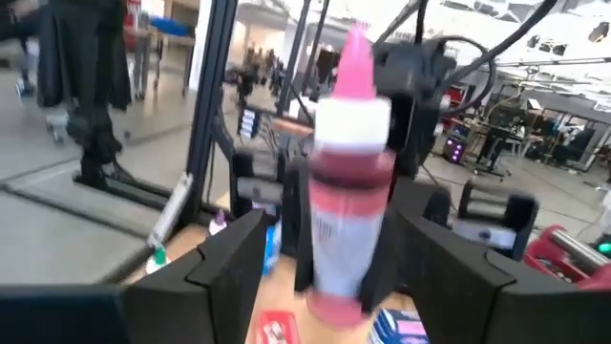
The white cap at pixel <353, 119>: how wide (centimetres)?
1.8 cm, roughly.

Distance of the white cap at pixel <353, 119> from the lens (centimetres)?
It's 11.2 cm away.

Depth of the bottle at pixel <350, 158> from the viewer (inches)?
The bottle at pixel <350, 158> sits about 4.5 in away.

